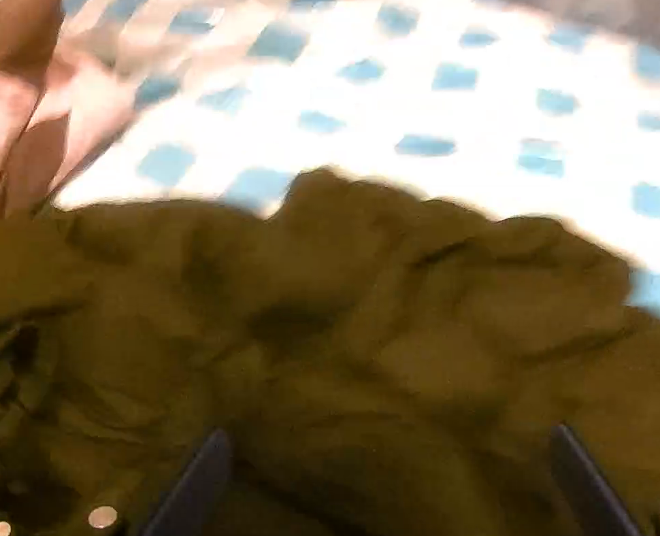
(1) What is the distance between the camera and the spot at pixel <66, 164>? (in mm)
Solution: The camera is 381 mm from the spot at pixel <66, 164>.
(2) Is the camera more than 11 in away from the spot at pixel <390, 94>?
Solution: yes
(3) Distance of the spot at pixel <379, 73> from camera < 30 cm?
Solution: no
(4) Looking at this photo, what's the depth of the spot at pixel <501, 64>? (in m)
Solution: 0.430 m, roughly.
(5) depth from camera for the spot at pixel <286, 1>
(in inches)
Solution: The camera is 19.7 in from the spot at pixel <286, 1>.
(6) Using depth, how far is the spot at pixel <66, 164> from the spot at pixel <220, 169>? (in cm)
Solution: ~18.4 cm
